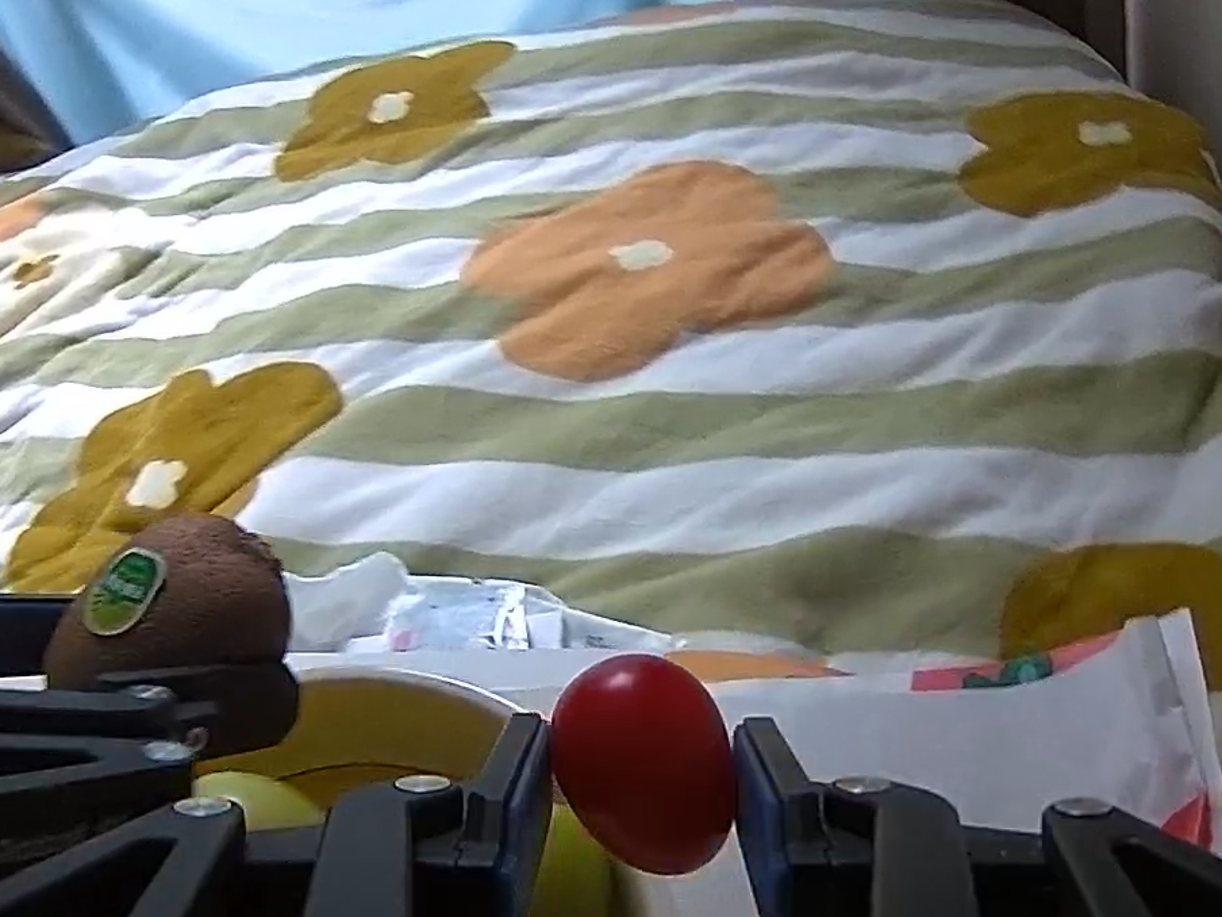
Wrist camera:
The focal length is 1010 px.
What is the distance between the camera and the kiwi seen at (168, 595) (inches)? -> 7.4
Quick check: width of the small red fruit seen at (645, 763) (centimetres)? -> 2.4
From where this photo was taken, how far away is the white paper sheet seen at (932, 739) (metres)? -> 0.275
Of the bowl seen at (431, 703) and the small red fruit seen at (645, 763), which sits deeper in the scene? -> bowl
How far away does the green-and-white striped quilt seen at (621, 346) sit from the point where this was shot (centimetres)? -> 71.5
